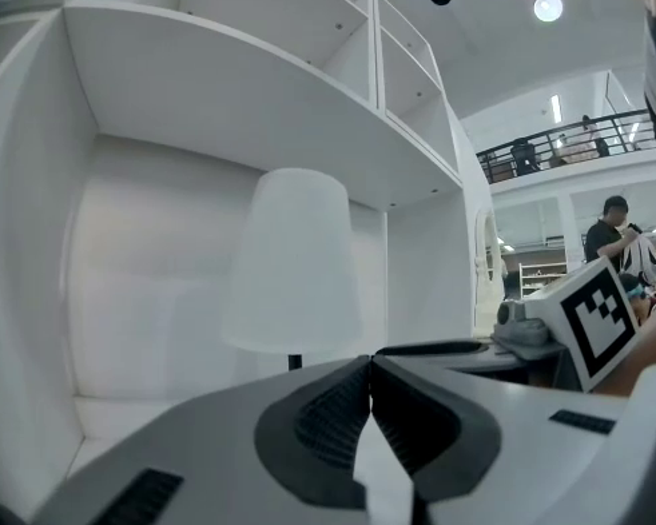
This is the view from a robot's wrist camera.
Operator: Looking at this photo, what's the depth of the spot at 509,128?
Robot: about 318.4 centimetres
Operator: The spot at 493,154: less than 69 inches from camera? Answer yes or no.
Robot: no
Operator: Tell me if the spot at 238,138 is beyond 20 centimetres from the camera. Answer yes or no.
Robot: yes
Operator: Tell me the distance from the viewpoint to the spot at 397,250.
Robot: about 52.9 centimetres
